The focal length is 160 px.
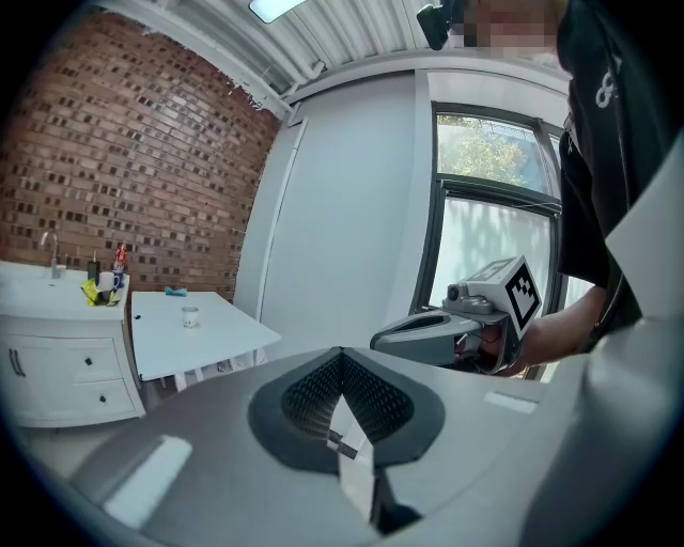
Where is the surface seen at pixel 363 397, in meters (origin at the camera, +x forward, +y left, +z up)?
(0.079, -0.013, -0.073)

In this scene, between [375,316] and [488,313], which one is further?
[375,316]

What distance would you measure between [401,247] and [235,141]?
1530 millimetres

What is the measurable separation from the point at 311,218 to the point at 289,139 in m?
0.936

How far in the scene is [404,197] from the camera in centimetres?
76.6

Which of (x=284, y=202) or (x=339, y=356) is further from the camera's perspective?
(x=284, y=202)

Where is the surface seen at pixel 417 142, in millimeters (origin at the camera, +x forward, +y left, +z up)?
(685, -407, 694)

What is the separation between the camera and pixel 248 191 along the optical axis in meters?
1.236

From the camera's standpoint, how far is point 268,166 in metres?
1.268

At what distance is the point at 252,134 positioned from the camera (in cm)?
107.7

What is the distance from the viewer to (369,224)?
2.747ft

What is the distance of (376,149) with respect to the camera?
0.844 meters

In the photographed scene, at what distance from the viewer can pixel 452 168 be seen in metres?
0.897

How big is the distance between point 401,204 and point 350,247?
35.4cm

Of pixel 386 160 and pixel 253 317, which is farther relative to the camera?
pixel 253 317

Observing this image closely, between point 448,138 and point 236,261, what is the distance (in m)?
2.050

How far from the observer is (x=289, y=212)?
1.087 metres

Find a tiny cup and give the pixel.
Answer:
(190, 315)
